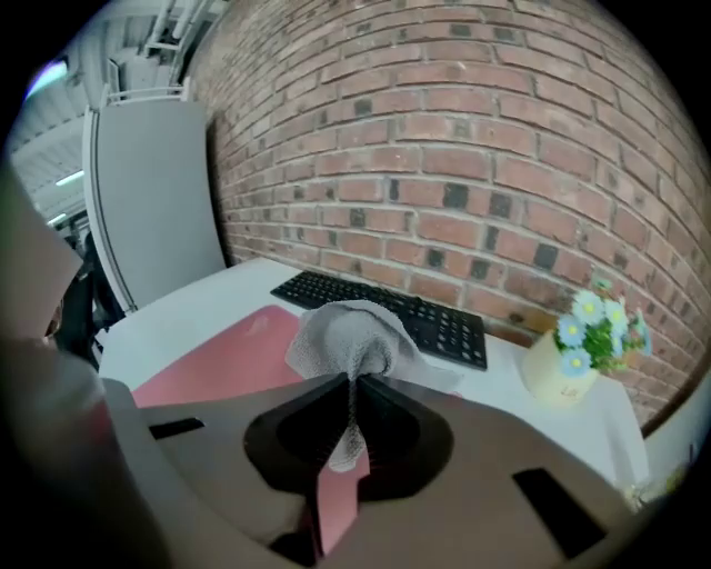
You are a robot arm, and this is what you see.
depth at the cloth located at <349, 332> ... 113 mm
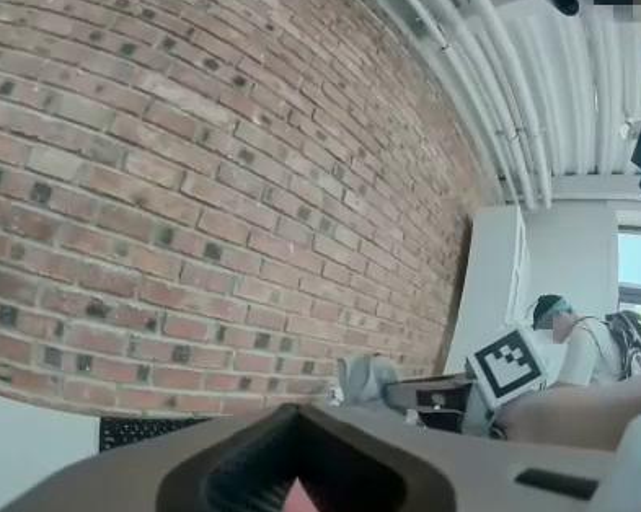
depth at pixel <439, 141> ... 1237 mm
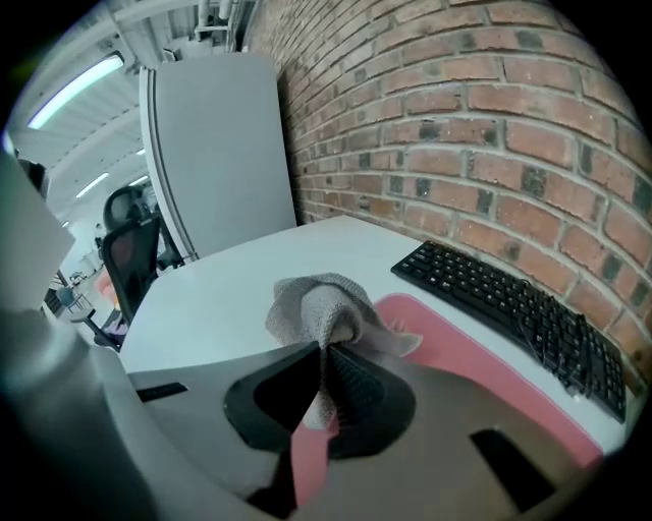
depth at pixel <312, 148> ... 514 mm
